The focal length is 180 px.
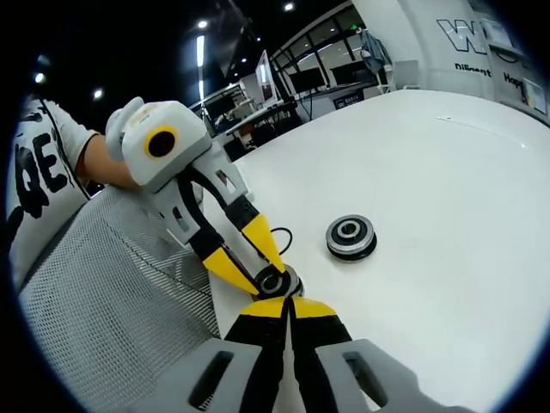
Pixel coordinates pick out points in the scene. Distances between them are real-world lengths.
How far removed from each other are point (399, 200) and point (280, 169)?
250 mm

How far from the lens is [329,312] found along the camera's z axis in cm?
8.2

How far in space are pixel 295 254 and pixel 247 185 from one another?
0.235 meters

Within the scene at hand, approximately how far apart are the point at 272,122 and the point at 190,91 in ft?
8.634

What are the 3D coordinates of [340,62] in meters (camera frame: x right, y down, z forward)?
(1.132, -2.911, 2.535)

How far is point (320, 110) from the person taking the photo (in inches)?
77.94

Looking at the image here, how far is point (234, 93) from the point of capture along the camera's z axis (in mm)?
3905

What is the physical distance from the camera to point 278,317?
0.079 metres

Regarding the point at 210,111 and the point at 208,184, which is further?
the point at 210,111

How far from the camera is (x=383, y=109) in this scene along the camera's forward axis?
46.9 cm

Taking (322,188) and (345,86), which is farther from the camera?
(345,86)

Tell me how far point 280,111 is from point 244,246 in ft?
2.252

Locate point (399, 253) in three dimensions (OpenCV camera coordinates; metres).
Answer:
(0.096, 0.035, 0.126)

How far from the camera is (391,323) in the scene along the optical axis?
0.088 m

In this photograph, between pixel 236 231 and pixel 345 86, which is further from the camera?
pixel 345 86

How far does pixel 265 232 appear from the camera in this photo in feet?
0.460

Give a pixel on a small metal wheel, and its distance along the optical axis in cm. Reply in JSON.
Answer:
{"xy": [277, 281], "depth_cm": 13.6}

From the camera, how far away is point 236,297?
162 millimetres
